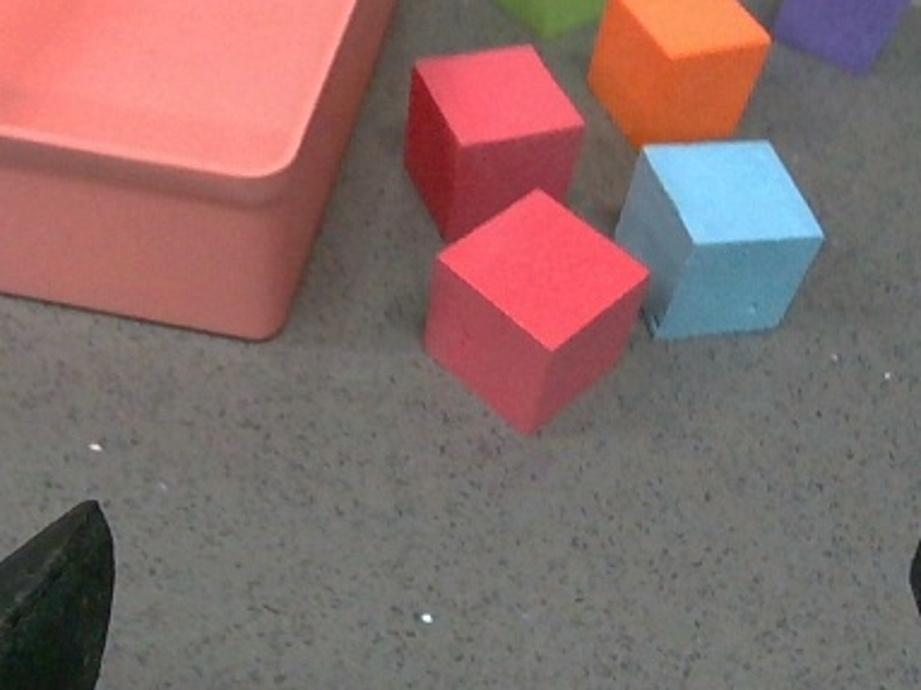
Approach-axis distance from fingertips to the nicked block at column 532, row 294, please. Give it in centimeters.
23.7

Sideways move to line up with the nicked block at column 532, row 294, please. Give it in centimeters. Use signs: + is right.
3.2

